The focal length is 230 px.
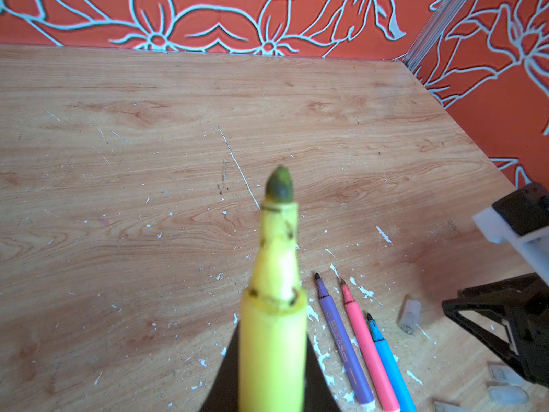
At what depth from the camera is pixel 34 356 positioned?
0.616 ft

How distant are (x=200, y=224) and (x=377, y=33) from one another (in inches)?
25.18

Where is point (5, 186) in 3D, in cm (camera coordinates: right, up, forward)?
(-29.5, 2.0, 23.9)

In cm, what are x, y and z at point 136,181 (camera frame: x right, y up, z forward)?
(-17.4, 2.9, 28.2)

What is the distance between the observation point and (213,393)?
0.222 feet

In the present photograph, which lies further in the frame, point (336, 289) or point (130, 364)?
point (336, 289)

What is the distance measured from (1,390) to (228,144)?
0.315 m

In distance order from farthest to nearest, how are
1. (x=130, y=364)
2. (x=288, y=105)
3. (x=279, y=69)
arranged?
(x=279, y=69), (x=288, y=105), (x=130, y=364)

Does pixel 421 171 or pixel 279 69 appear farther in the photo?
pixel 279 69

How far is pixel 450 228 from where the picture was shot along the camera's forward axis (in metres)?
0.387

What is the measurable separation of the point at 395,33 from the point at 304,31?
0.272 metres

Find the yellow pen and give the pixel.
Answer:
(272, 321)

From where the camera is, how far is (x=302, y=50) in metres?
0.552

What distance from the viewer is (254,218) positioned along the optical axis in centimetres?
30.2

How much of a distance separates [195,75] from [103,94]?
0.151 m

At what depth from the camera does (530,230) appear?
0.638 feet

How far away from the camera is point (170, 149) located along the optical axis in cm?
31.7

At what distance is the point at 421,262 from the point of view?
34.0cm
